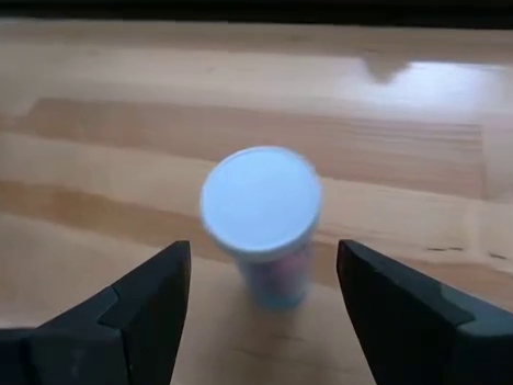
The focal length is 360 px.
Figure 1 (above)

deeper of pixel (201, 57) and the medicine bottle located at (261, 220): Pixel (201, 57)
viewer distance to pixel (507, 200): 0.141 metres
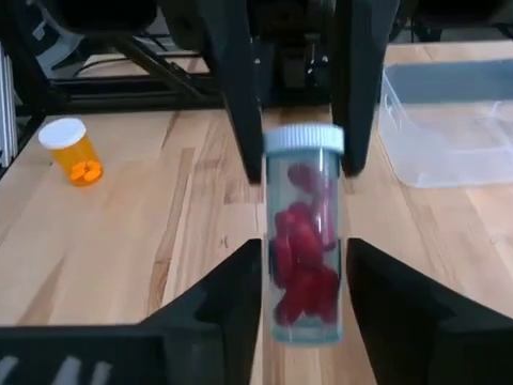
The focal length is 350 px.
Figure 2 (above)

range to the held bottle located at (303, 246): 0.094 metres
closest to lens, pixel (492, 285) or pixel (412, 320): Pixel (412, 320)
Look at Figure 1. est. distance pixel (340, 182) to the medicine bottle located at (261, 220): 0.084 metres
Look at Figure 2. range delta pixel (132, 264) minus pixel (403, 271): 0.247 metres
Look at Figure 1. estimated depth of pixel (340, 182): 0.151 metres
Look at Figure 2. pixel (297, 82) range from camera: 0.462 metres
